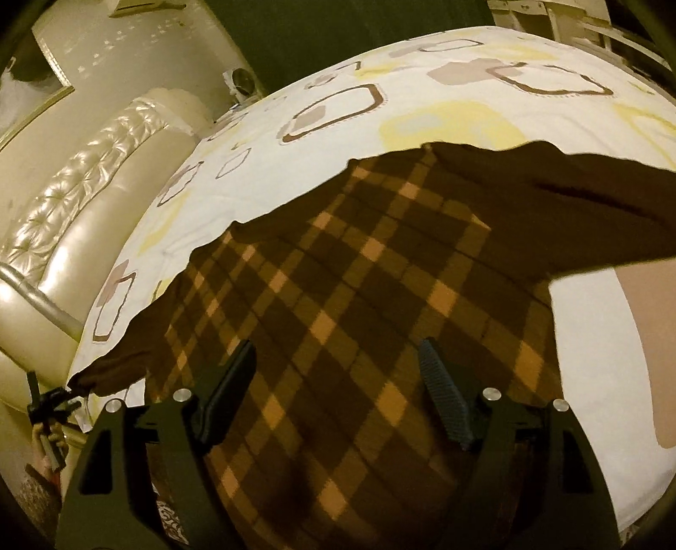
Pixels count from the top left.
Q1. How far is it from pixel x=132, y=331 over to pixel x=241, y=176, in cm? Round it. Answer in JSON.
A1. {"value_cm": 36}

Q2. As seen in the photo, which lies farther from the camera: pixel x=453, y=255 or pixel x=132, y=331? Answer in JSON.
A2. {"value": "pixel x=132, y=331"}

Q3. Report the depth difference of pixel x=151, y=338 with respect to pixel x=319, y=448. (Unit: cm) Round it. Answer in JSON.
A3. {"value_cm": 16}

